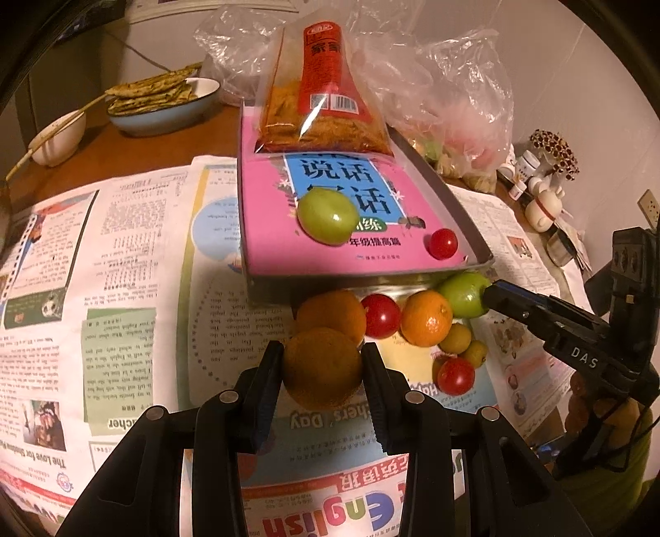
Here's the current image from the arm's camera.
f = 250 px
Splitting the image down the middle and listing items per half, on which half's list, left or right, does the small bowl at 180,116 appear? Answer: left
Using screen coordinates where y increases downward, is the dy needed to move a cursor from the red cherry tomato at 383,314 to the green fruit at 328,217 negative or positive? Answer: negative
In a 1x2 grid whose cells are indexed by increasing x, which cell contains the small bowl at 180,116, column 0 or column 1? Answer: column 0
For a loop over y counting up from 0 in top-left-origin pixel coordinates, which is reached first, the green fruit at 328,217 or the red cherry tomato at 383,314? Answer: the green fruit
